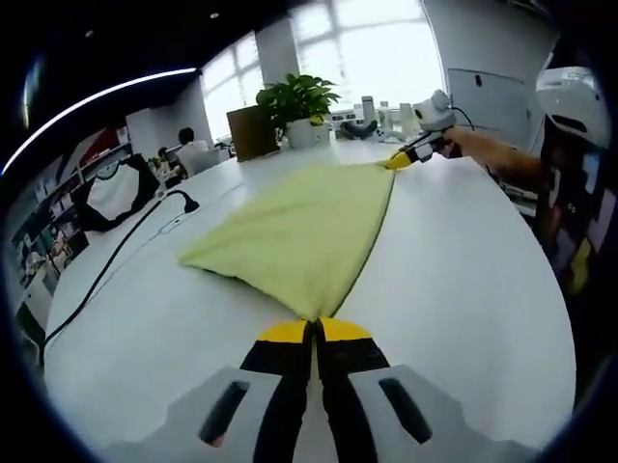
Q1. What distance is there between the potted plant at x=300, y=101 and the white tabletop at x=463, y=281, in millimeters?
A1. Roughly 901 mm in a straight line.

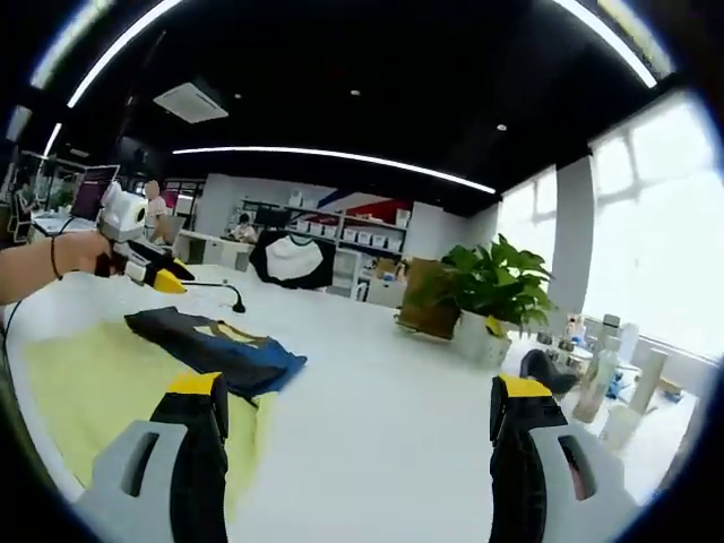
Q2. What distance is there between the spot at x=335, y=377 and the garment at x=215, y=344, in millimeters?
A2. Roughly 219 mm in a straight line.

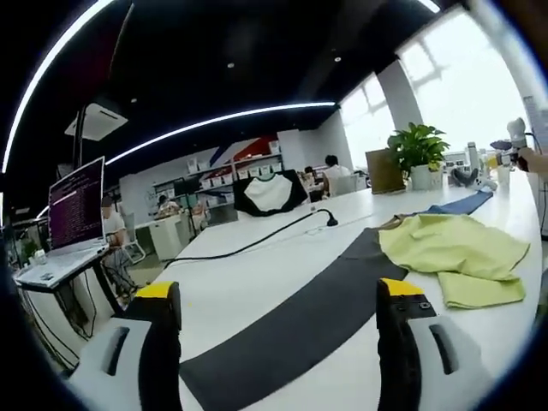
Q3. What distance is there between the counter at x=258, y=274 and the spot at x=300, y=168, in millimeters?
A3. Roughly 5092 mm in a straight line.

